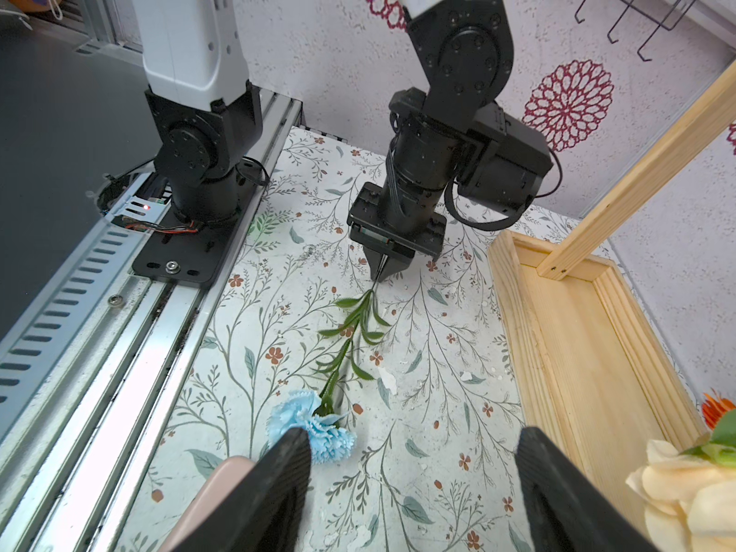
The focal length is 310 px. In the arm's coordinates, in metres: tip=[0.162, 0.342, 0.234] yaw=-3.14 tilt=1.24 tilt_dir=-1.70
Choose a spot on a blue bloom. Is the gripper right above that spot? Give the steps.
Blue bloom: at (332, 441)
Going straight down, the gripper lands at: (317, 526)
Offset right in the image ≈ -0.005 m (as if seen from straight overhead; perspective puts the point's pixel right of the landing spot)
Offset up in the image ≈ 0.046 m
Image right, in the arm's axes = (cos(yaw), sin(yaw)) = (cos(-3.14), sin(-3.14)) = (-1.000, -0.002)
Image up, in the arm's axes = (-sin(yaw), cos(yaw)) = (0.002, -1.000)
Move = offset right × image right + offset up × image up = -0.005 × (-1.000, -0.002) + 0.046 × (0.002, -1.000) = (0.005, -0.046) m
Goal = tip + move = (0.162, 0.342) + (0.005, -0.046) = (0.167, 0.296) m
Distance to move = √(0.005² + (-0.046)²) = 0.046 m
Lined up (within 0.02 m)? 0.046 ≥ 0.02, so no
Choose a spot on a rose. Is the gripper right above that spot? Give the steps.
Rose: at (715, 508)
Going straight down, the gripper lands at: (317, 526)
Offset right in the image ≈ 0.180 m
Offset up in the image ≈ -0.001 m
Image right, in the arm's axes = (cos(yaw), sin(yaw)) = (cos(-3.14), sin(-3.14)) = (-1.000, -0.002)
Image up, in the arm's axes = (-sin(yaw), cos(yaw)) = (0.002, -1.000)
Move = offset right × image right + offset up × image up = 0.180 × (-1.000, -0.002) + (-0.001) × (0.002, -1.000) = (-0.180, 0.001) m
Goal = tip + move = (0.162, 0.342) + (-0.180, 0.001) = (-0.018, 0.343) m
Distance to move = √((-0.180)² + 0.001²) = 0.180 m
Lined up (within 0.02 m)? 0.180 ≥ 0.02, so no
